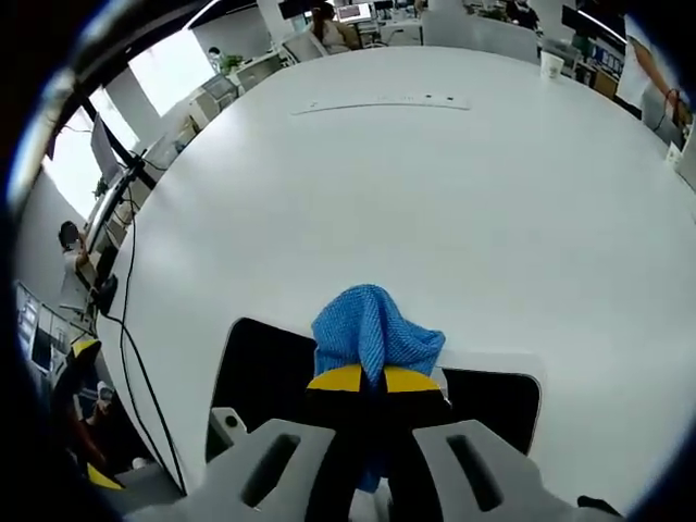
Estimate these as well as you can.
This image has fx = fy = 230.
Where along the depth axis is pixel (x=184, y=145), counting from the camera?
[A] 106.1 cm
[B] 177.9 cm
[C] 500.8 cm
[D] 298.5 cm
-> D
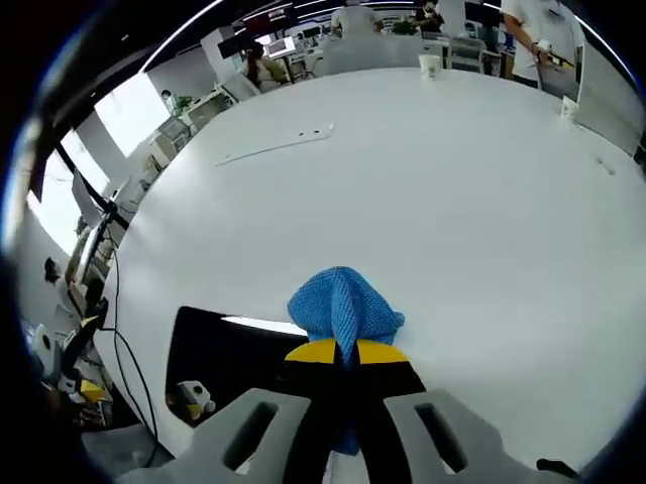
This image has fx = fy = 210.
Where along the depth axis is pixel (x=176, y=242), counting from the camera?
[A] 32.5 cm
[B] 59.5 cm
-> A
